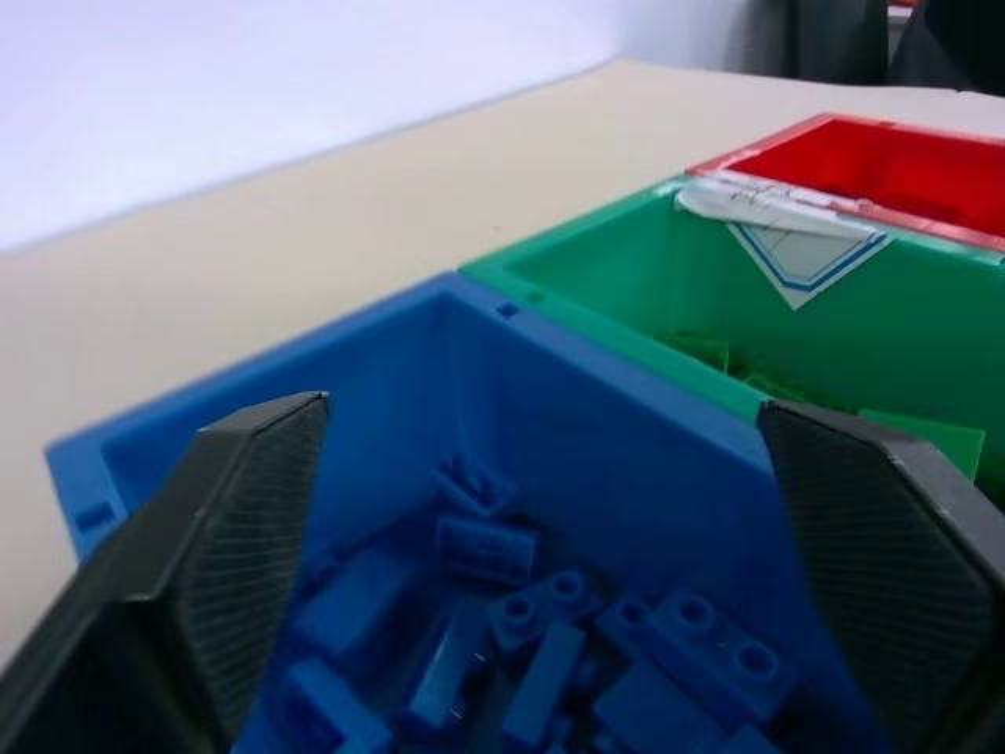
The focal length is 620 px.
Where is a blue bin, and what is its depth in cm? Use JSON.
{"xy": [456, 388], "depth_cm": 20.7}
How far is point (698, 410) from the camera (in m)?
0.138
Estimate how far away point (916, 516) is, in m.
0.064
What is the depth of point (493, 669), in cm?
17.0
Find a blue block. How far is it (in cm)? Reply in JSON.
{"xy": [490, 550], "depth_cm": 19.3}
